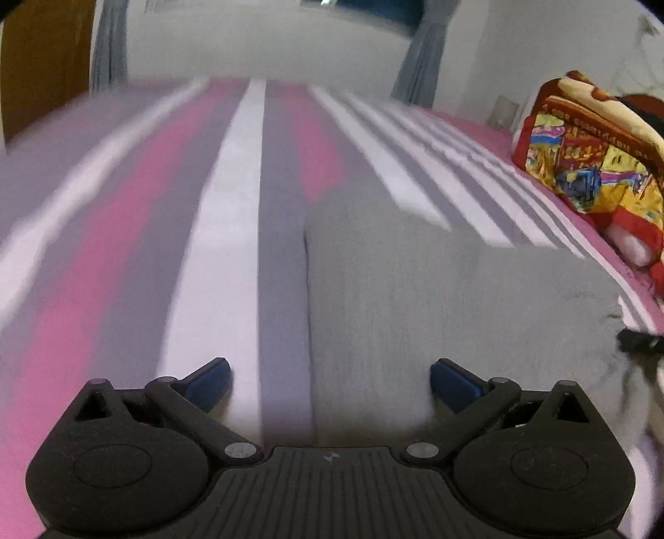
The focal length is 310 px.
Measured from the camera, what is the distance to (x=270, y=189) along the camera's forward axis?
0.974ft

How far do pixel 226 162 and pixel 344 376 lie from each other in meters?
0.293

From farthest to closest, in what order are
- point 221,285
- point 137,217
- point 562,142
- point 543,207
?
point 562,142
point 543,207
point 137,217
point 221,285

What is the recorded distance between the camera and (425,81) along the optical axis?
61.79 inches

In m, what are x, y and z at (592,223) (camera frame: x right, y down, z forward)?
(0.645, -0.155, 0.557)

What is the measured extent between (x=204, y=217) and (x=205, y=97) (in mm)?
560

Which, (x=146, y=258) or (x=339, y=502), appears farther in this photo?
(x=146, y=258)

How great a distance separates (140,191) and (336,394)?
0.271 m

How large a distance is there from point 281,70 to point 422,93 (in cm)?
87.7

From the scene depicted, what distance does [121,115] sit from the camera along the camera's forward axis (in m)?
0.446

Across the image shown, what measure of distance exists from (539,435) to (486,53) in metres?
2.321

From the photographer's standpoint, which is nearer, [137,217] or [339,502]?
[339,502]

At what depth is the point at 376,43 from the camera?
1453 mm

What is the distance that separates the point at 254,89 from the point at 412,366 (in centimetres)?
87.0

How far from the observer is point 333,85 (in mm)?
1602

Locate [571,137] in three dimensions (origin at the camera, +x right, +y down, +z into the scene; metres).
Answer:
(0.673, -0.420, 0.604)

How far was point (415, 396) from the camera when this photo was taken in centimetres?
14.7

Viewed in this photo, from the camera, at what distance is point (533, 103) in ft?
3.927

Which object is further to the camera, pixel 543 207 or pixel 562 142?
pixel 562 142

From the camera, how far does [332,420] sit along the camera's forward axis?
0.138 m

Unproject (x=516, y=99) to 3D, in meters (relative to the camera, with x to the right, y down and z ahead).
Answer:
(1.071, -1.086, 1.331)

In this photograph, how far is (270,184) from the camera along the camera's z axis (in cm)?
30.4

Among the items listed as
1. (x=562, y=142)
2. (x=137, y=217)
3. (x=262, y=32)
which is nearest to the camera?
(x=137, y=217)
